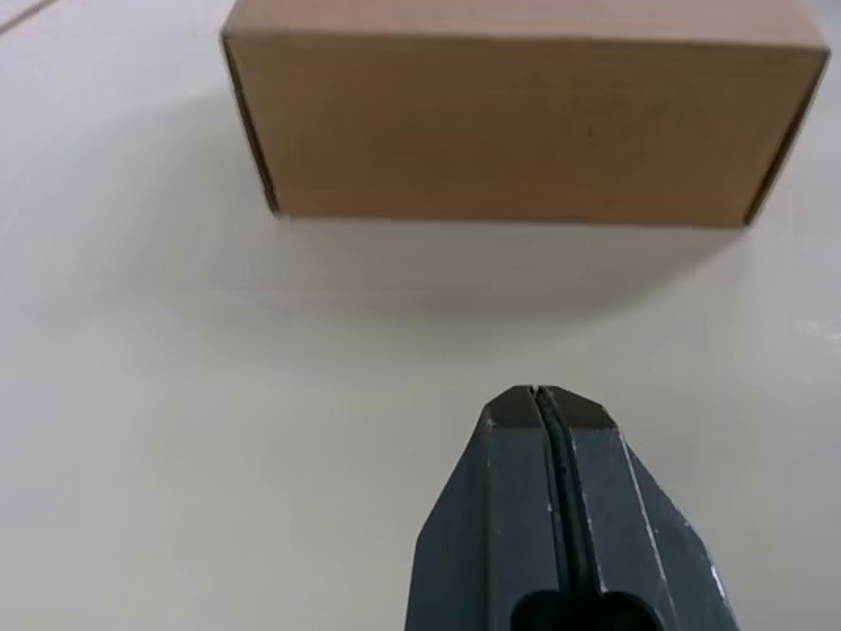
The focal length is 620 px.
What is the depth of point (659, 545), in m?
0.062
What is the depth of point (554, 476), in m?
0.068
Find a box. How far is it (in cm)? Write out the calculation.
Location: (570, 105)
Opposite edges: (239, 107), (807, 107)
Size in the image = 807 - 239 = 568 px
Actual size ~ 15.7 cm
Depth = focal length * actual size / size in the image = 620 * 15.7 / 568 = 17.1 cm
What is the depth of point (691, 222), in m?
0.201
